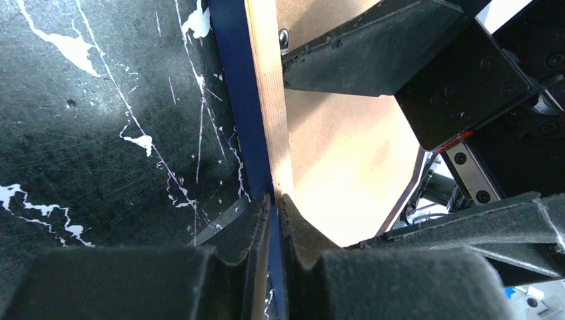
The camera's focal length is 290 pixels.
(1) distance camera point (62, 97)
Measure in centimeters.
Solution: 7.7 centimeters
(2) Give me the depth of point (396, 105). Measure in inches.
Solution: 11.1 inches
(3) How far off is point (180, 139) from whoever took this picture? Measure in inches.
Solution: 4.4 inches
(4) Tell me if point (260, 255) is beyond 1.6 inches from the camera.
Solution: yes
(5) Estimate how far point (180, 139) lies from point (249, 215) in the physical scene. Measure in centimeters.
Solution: 4.0 centimeters
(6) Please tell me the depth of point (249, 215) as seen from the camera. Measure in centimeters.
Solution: 10.7 centimeters
